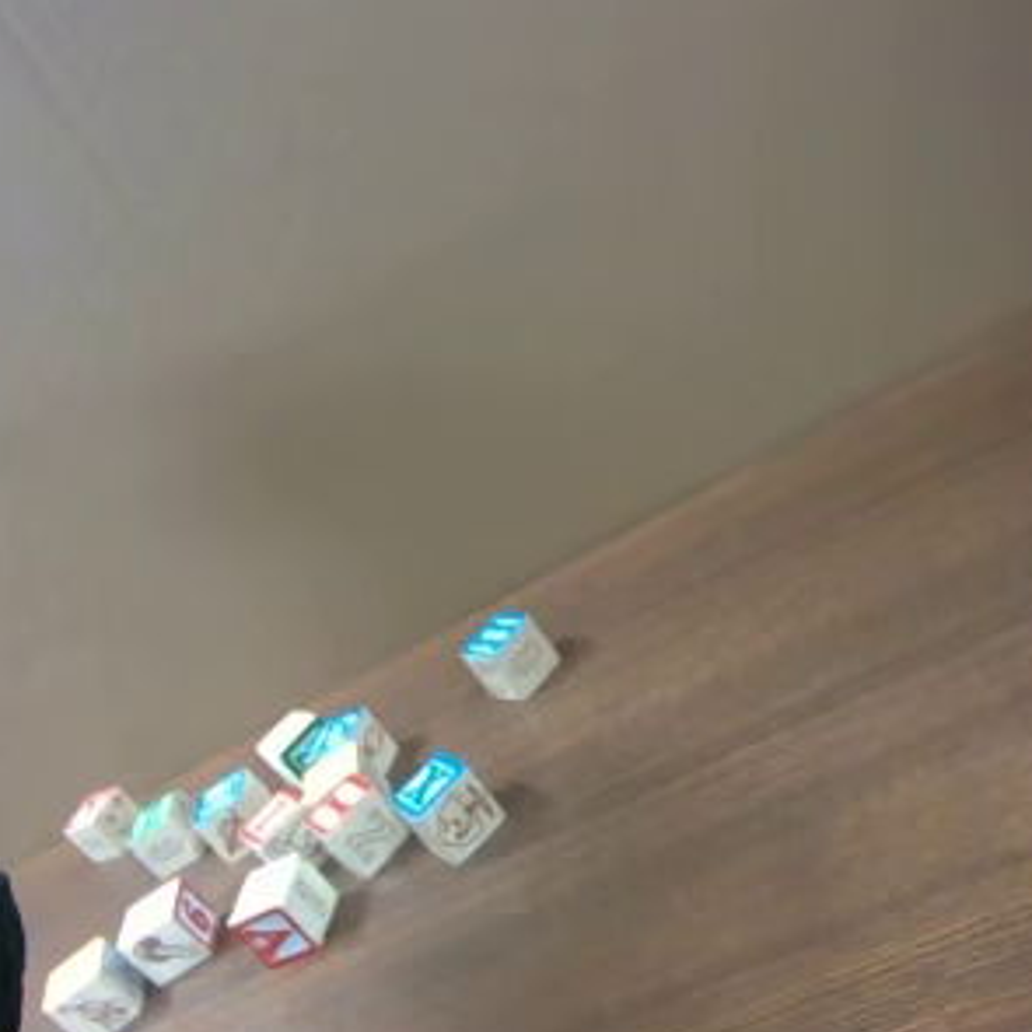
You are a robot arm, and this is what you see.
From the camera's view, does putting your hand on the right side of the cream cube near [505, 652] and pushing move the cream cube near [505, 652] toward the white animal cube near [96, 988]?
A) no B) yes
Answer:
B)
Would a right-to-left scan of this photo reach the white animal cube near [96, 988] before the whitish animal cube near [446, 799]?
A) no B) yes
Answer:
A)
